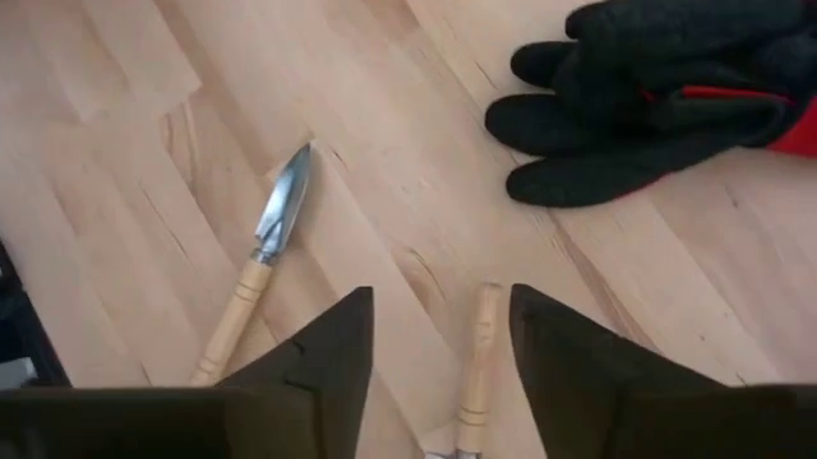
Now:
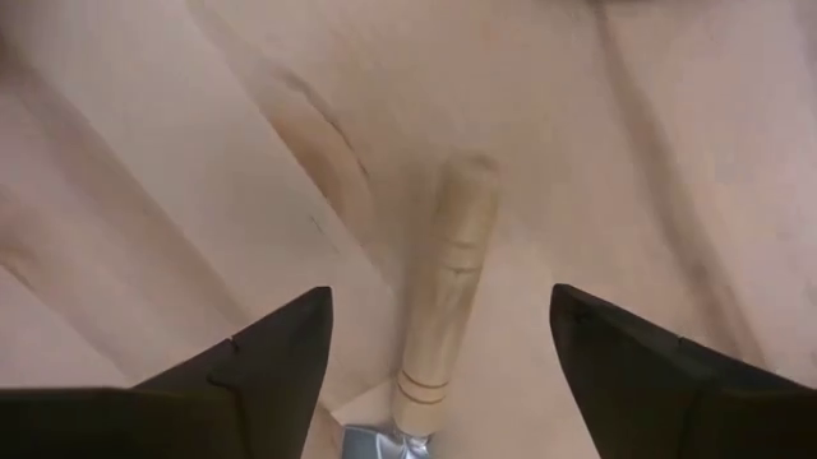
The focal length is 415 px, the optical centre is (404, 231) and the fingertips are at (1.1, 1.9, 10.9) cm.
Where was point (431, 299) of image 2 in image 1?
[472, 356]
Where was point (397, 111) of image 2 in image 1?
[456, 263]
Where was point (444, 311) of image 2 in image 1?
[478, 362]
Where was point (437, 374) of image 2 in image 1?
[478, 403]
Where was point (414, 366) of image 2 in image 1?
[465, 400]
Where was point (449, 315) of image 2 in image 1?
[480, 364]
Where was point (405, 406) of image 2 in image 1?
[462, 429]
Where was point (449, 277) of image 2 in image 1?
[479, 341]
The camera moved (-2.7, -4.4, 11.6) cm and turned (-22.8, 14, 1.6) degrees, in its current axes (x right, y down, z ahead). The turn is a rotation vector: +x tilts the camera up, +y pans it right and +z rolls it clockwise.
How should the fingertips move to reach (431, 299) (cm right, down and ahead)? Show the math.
Same point in image 1: (472, 356)
Lens distortion: small
Corrected for the turn = (472, 356) rotated by (22.8, -14, -1.6) degrees = (369, 186)
Shift in y = 186 − 299 = -113 px
Pixels from centre = 186 − 231 = -45 px
Depth = (focal length × move down − pixels from centre × move ahead) / shift = (415 × (-4.4) − (-45) × 11.6) / (-113) = (-1826 − (-522)) / (-113) = -1304 / (-113) = 11.5 cm
Right of the camera = (x − centre x) × depth / focal length = (431 − 404) × 11.5 / 415 = 0.7 cm
Down from the camera = (y − centre y) × depth / focal length = (299 − 231) × 11.5 / 415 = 1.9 cm
From the fingertips = (right, down, depth) − fingertips = (0.7, 1.9, 11.5) − (1.1, 1.9, 10.9) = (-0.4, 0.0, 0.6) cm
Would closing now pinch that exact spot? maybe
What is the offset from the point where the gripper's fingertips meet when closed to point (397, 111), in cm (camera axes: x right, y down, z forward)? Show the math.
Same point in image 1: (456, 263)
Lens distortion: small
Corrected for the turn = (456, 263) rotated by (22.8, -14, -1.6) degrees = (351, 92)
Shift in x = 351 − 397 = -46 px
Pixels from centre = 351 − 404 = -53 px
Depth = (focal length × move right − pixels from centre × move ahead) / shift = (415 × (-2.7) − (-53) × 11.6) / (-46) = (-1120.5 − (-614.8)) / (-46) = -505.7 / (-46) = 11.0 cm
Right of the camera = (x − centre x) × depth / focal length = (397 − 404) × 11.0 / 415 = -0.2 cm
Down from the camera = (y − centre y) × depth / focal length = (111 − 231) × 11.0 / 415 = -3.2 cm
From the fingertips = (right, down, depth) − fingertips = (-0.2, -3.2, 11.0) − (1.1, 1.9, 10.9) = (-1.3, -5.1, 0.1) cm
Would closing now pinch that exact spot? no
